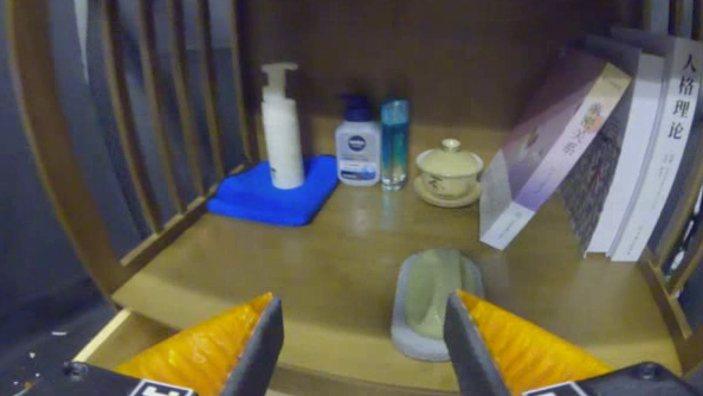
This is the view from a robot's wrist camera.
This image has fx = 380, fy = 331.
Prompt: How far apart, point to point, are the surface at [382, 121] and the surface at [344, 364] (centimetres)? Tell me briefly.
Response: Around 32.5cm, point to point.

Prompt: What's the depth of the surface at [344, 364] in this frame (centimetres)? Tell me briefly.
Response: 27.1cm from the camera.

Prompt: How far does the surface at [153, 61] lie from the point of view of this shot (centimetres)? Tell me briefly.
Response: Estimated at 33.9cm.

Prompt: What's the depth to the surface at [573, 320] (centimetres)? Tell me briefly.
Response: Depth: 28.0cm.

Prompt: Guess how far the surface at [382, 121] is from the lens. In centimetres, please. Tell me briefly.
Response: Roughly 46.3cm.

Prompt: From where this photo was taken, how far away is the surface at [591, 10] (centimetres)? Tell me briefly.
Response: Depth: 33.7cm.

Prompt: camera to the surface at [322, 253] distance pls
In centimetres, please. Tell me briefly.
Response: About 40.4cm.

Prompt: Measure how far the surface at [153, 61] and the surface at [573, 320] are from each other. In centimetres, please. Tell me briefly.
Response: Close to 50.3cm.

